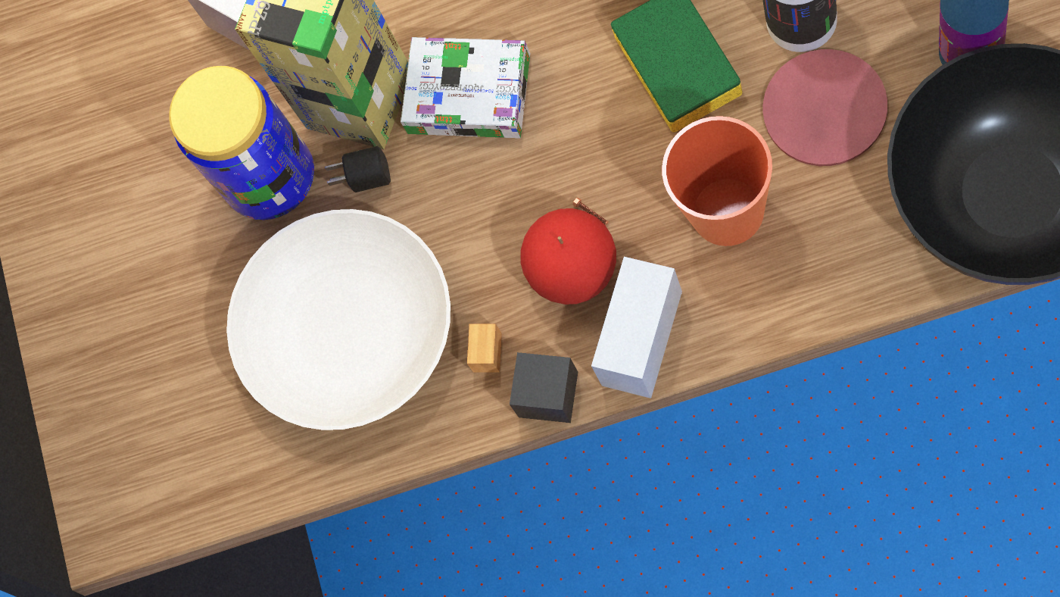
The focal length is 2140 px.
distance from camera to the box @ [466, 87]? Measure in m. Answer: around 1.7 meters
I need to know which of pixel [393, 248] and pixel [984, 386] is farther from the camera. Answer: pixel [984, 386]
I need to know: is pixel [719, 196] over 1 meter from the camera? (yes/no) Answer: yes
depth from camera for the block @ [484, 348]
Measure in m. Answer: around 1.6 meters
What distance separates the coaster @ [825, 107] from the camera? Measure in m. Answer: around 1.6 meters
Is pixel [979, 314] or pixel [207, 72] the nearer one? Answer: pixel [207, 72]
What is the distance between the camera and pixel [440, 131]? Measure in m. Answer: around 1.7 meters
